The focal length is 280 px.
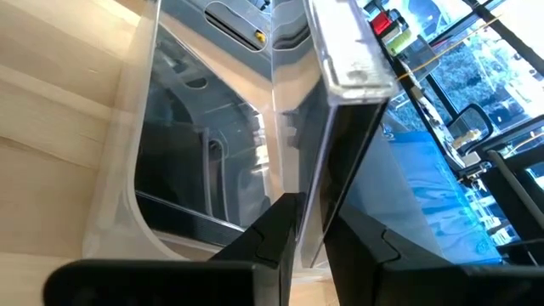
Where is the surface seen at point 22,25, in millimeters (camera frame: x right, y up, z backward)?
(-149, 77, -161)

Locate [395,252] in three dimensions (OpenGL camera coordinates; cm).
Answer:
(2.7, -2.1, -6.0)

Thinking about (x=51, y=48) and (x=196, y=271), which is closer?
(x=196, y=271)

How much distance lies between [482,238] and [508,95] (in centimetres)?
330.6

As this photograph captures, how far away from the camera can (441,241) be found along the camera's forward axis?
0.895ft

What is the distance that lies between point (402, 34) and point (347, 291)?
255.9 cm

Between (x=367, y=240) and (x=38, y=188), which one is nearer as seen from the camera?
(x=367, y=240)

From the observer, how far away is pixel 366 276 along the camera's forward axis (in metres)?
0.062

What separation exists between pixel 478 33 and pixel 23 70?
12.877ft

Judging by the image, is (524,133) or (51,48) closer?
(51,48)

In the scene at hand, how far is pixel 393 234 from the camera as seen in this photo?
6.9cm

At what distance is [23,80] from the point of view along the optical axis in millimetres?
147

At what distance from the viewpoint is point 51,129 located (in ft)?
0.474

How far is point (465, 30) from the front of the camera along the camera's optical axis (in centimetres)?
306.2

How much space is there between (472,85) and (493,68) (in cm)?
23.9

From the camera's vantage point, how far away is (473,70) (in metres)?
2.961

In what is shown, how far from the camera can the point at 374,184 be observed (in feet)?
0.912

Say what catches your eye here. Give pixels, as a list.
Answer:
- dark jewel case [348, 161]
